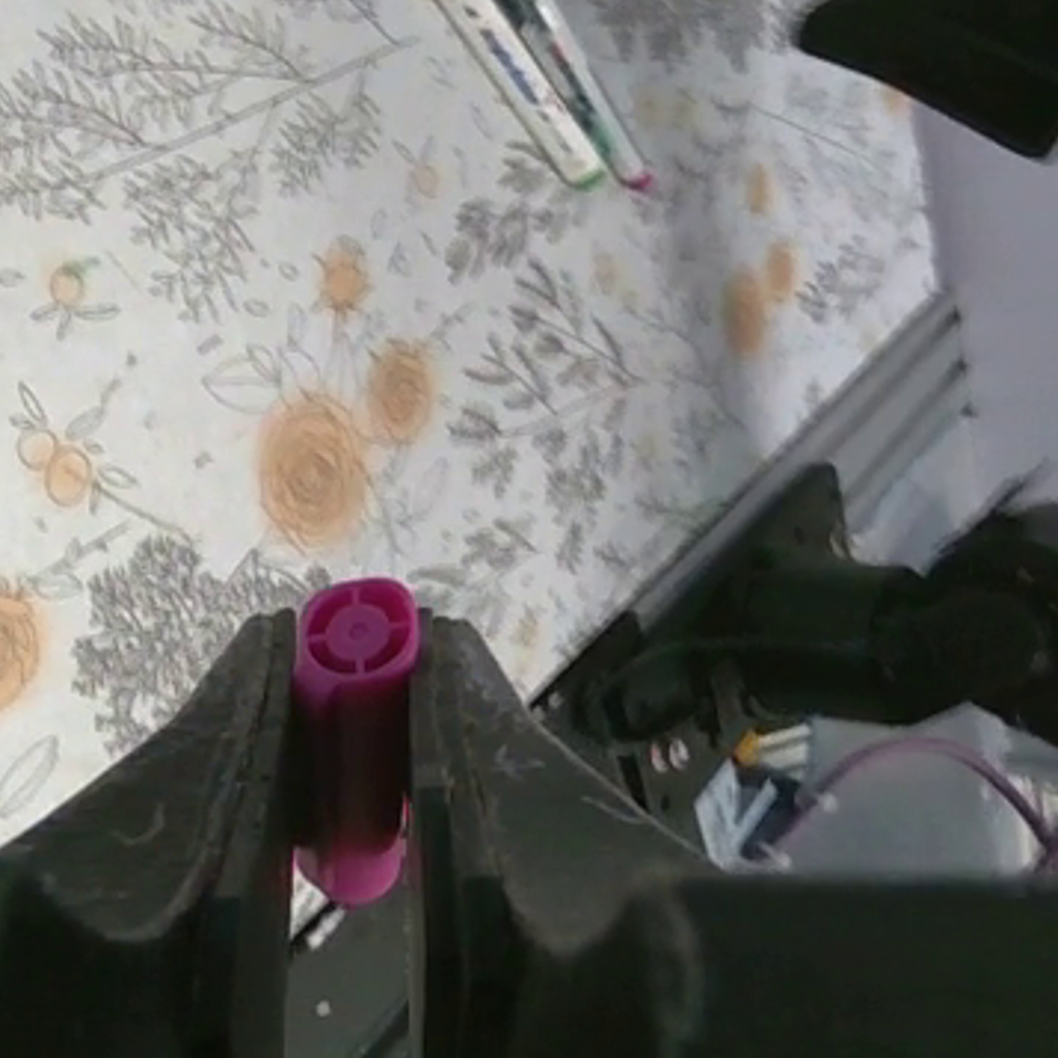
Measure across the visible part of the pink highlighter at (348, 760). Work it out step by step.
True size ≈ 3.5 cm
Edge pixels: (338, 901), (361, 579)
Size in pixels = √((361 − 338)² + (901 − 579)²) = 323 px
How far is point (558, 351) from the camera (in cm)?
42.8
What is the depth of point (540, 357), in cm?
42.0
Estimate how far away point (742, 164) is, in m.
0.528
